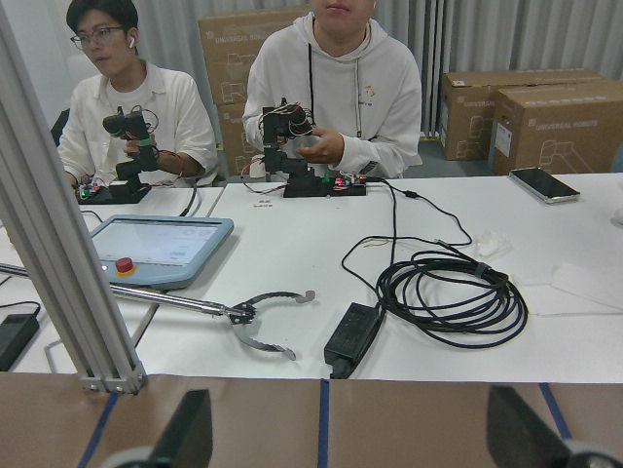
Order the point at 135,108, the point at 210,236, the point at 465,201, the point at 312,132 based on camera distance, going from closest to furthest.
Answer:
the point at 210,236, the point at 465,201, the point at 312,132, the point at 135,108

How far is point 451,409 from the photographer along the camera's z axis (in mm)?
471

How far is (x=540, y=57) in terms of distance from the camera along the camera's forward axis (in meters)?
3.009

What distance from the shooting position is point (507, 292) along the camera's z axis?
0.720m

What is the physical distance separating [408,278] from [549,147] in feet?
6.783

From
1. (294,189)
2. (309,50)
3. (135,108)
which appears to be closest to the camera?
(294,189)

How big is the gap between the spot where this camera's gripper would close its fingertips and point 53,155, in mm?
344

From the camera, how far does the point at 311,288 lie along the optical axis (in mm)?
778

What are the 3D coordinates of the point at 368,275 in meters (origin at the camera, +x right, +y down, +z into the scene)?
(0.097, 0.073, 0.800)

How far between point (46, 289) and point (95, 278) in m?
0.048

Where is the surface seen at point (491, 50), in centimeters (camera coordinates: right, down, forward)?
(118.1, -122.2, 300.7)

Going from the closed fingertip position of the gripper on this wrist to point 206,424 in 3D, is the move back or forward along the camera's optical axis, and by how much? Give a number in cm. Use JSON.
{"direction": "back", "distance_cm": 2.1}

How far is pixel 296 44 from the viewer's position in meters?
1.281

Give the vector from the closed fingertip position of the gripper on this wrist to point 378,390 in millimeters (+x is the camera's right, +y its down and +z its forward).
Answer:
(59, 114, 337)

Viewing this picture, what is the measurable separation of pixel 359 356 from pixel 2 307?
632mm

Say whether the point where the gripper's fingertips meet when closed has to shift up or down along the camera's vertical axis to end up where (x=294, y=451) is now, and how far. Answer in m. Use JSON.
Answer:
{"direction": "down", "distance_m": 0.156}

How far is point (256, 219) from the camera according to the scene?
3.273ft

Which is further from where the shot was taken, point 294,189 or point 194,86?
point 194,86

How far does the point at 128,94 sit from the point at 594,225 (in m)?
1.339

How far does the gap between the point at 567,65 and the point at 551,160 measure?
995mm

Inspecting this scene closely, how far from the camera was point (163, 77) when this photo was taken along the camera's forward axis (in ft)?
4.849

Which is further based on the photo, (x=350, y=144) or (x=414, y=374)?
(x=350, y=144)

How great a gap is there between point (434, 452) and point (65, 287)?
38.8 cm

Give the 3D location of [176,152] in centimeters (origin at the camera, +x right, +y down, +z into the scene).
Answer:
(-44.3, -26.3, 146.5)

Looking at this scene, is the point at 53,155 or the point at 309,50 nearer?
the point at 53,155

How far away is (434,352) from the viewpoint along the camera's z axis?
25.04 inches

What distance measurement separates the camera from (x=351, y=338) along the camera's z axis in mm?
631
